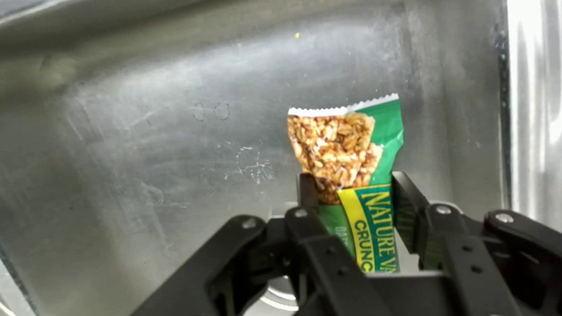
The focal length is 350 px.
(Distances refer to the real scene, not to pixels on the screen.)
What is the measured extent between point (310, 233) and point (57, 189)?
0.320m

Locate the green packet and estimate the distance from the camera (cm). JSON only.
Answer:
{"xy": [347, 150], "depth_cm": 15.9}

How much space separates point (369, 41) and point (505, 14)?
132 mm

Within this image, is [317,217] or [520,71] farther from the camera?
[520,71]

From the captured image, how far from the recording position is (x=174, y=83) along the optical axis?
1.083 feet

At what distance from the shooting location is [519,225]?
11.5 cm

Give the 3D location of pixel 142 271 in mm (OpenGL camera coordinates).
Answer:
(-164, -136, -423)

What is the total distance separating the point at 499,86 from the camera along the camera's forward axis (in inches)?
6.98

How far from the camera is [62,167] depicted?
35.2 centimetres

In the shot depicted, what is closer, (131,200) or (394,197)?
(394,197)

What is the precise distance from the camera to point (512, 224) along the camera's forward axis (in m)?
0.115

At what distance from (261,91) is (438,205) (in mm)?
217

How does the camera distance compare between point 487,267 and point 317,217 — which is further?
point 317,217

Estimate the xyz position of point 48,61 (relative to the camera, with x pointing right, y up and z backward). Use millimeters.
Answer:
(-210, 87, -325)

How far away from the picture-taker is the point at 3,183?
29.4 centimetres

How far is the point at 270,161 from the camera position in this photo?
0.347 meters

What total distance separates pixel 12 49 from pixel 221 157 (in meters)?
0.183

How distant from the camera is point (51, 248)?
322 millimetres
